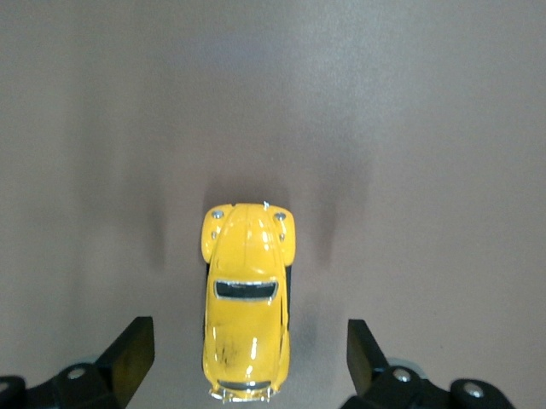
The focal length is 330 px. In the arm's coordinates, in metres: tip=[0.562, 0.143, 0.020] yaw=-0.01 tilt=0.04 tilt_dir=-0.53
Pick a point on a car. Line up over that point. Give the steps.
Car: pixel (246, 298)
Going straight down, the gripper lands at: (253, 325)
Gap right in the image ≈ -0.002 m
Gap up in the image ≈ 0.020 m
Image right, in the arm's axes = (cos(yaw), sin(yaw)) = (cos(-0.01), sin(-0.01)) = (1.000, -0.010)
Image up, in the arm's axes = (-sin(yaw), cos(yaw)) = (0.010, 1.000)
Move = gap right × image right + gap up × image up = -0.002 × (1.000, -0.010) + 0.020 × (0.010, 1.000) = (-0.002, 0.020) m
Goal = tip + move = (0.562, 0.143) + (-0.002, 0.020) = (0.560, 0.163) m
Distance to move = √((-0.002)² + 0.020²) = 0.02010 m
Lined up before the move (within 0.02 m)? 0.02010 ≥ 0.02, so no
